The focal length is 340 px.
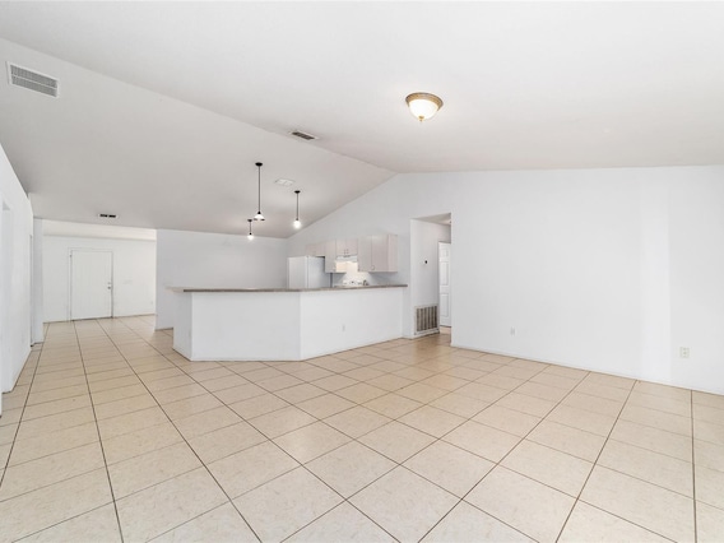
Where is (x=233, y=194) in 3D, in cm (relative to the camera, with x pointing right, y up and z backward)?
(-235, 143, -641)

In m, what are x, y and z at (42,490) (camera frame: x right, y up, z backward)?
(-1.83, -1.26, -2.04)

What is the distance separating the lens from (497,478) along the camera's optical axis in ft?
6.70

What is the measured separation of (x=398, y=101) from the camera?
297cm

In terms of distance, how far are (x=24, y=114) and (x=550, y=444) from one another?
19.2 ft

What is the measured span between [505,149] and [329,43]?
8.32 ft

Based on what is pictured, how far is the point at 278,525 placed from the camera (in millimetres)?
1707

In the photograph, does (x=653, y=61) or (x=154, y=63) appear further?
(x=154, y=63)

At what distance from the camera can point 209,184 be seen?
5.89 meters

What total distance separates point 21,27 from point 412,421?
13.5 ft

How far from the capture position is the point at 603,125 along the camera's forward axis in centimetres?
291

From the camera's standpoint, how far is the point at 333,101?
310 cm

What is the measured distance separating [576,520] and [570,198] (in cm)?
388

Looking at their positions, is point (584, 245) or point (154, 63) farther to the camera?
point (584, 245)

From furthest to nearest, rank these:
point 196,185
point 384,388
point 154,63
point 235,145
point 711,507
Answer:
point 196,185
point 235,145
point 384,388
point 154,63
point 711,507

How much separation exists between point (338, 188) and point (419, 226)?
175 centimetres

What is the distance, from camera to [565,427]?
2705 mm

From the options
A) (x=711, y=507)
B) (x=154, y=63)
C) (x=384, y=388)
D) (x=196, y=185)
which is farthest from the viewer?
(x=196, y=185)

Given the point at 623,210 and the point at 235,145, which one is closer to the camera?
the point at 623,210

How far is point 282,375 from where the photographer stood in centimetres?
419

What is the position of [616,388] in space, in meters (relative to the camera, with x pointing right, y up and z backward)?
(2.81, -1.29, -3.61)

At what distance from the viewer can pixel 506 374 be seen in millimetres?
4136

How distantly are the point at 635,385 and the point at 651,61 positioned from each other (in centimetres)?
335
